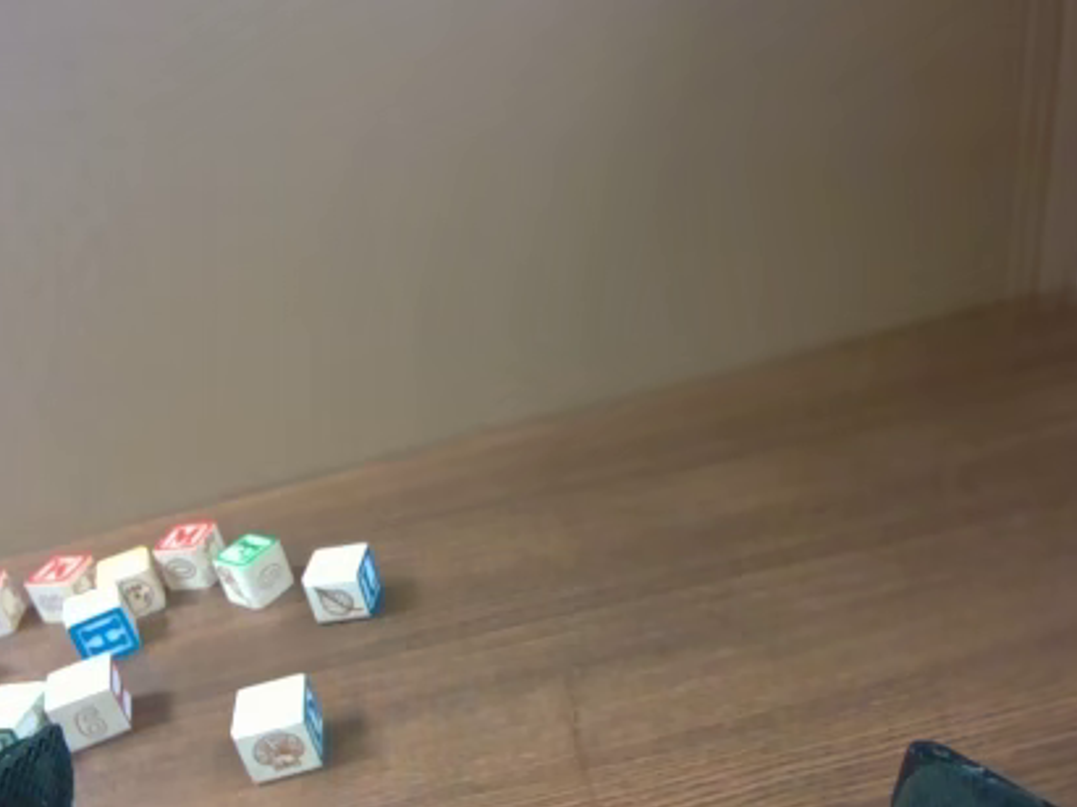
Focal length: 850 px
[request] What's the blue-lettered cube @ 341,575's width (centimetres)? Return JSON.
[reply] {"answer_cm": 3.8}
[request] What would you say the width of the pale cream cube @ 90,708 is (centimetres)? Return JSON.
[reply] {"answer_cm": 3.6}
